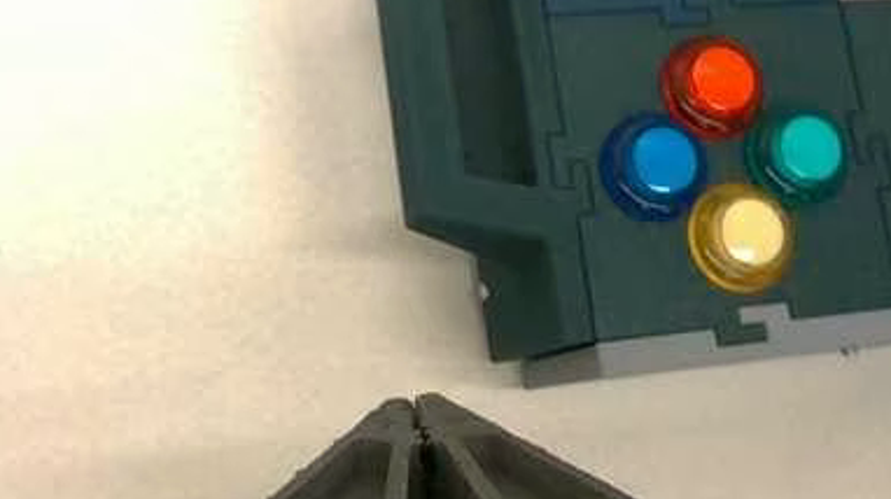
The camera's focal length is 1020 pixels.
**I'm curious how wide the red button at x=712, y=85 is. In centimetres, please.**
2.9 cm

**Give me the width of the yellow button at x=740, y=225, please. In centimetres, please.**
3.0 cm

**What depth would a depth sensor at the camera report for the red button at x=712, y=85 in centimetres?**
30.3 cm

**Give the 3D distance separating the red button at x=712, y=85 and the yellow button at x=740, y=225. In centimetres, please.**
4.3 cm

